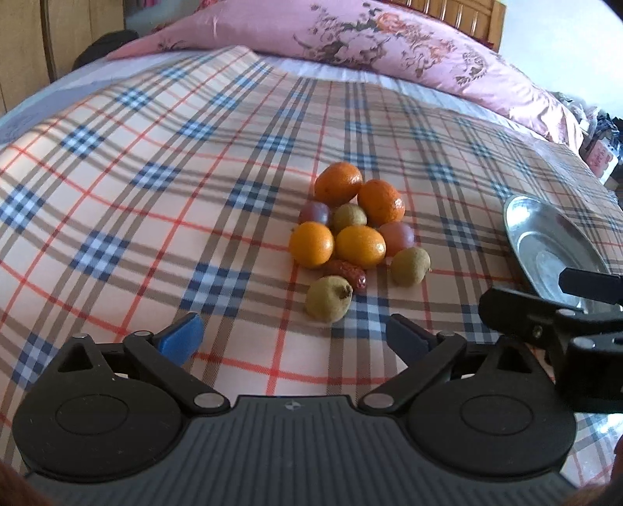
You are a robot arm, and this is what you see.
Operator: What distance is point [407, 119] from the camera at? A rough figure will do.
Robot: about 41 cm
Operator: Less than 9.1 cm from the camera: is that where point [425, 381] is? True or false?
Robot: true
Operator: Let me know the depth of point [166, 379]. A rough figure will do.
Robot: about 7 cm
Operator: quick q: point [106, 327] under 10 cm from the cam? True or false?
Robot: false
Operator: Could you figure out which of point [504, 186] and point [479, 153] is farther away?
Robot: point [479, 153]
